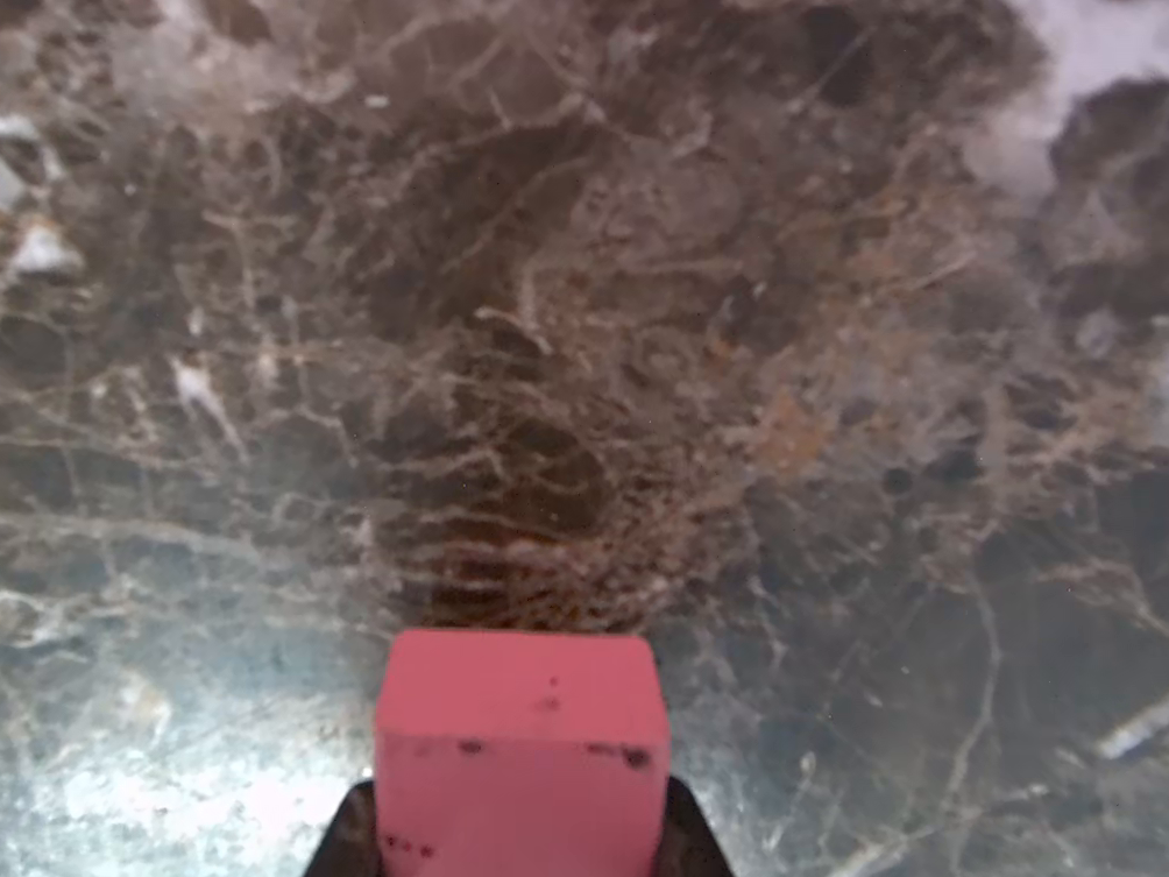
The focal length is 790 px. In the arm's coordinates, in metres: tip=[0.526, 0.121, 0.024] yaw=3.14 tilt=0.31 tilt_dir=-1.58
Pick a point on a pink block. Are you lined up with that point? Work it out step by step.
Pink block: pixel (519, 725)
Where the gripper would land: (511, 816)
Offset right in the image ~ 0.001 m
Offset up in the image ~ 0.021 m
Image right, in the arm's axes = (cos(yaw), sin(yaw)) = (cos(3.14), sin(3.14)) = (-1.000, 0.002)
Image up, in the arm's axes = (-sin(yaw), cos(yaw)) = (-0.002, -1.000)
Move = offset right * image right + offset up * image up = 0.001 * (-1.000, 0.002) + 0.021 * (-0.002, -1.000) = (-0.001, -0.021) m
New position = tip + move = (0.526, 0.121) + (-0.001, -0.021) = (0.525, 0.100) m
Distance to move = sqrt((-0.001)**2 + (-0.021)**2) = 0.021 m
Lined up (within 0.02 m)? 0.021 >= 0.02, so no
